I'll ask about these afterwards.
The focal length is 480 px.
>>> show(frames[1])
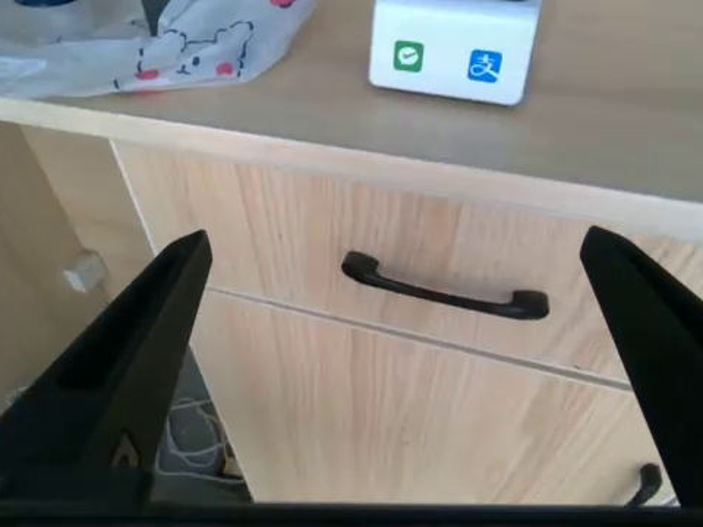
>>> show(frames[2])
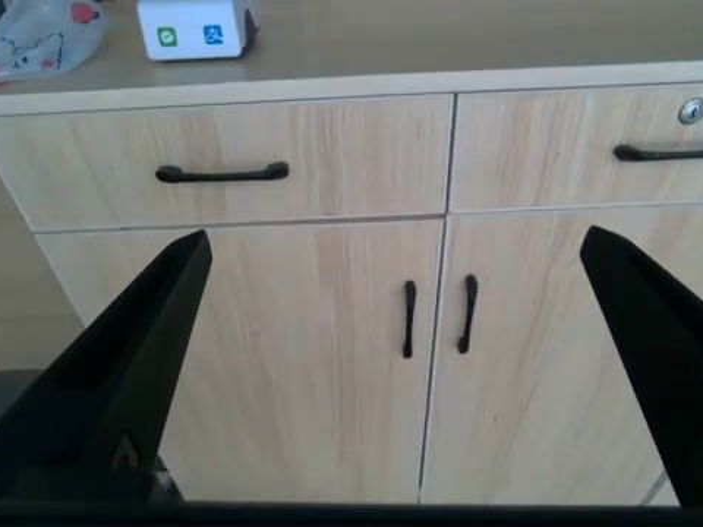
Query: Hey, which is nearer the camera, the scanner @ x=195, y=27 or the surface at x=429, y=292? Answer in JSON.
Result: {"answer": "scanner @ x=195, y=27"}
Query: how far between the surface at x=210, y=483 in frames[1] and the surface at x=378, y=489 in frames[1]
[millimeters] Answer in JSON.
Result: {"answer_mm": 733}
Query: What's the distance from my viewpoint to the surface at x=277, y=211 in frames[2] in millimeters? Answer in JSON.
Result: {"answer_mm": 422}
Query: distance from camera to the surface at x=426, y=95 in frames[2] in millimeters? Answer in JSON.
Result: {"answer_mm": 353}
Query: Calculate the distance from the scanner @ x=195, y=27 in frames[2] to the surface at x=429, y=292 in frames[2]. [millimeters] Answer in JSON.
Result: {"answer_mm": 319}
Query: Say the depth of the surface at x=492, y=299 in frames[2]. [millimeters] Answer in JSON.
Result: {"answer_mm": 504}
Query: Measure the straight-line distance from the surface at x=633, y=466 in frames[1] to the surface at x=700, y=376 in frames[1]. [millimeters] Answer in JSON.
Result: {"answer_mm": 277}
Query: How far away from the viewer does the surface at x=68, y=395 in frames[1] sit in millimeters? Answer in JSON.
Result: {"answer_mm": 70}
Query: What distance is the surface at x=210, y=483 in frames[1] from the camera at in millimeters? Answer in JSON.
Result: {"answer_mm": 1034}
